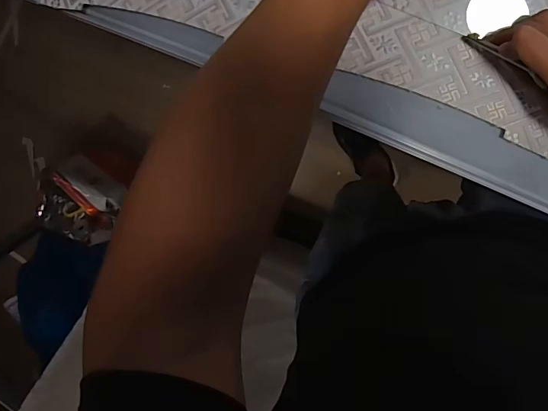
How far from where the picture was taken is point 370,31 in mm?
396

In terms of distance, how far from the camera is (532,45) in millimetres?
279

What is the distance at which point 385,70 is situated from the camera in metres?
0.40

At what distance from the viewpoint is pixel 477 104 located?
1.276 ft

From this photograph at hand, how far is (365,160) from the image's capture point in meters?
1.29

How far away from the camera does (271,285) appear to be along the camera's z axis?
1.29 m

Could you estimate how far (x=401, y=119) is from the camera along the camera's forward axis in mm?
433

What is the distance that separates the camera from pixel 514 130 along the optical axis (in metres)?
0.39

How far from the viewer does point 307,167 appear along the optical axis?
1507 millimetres
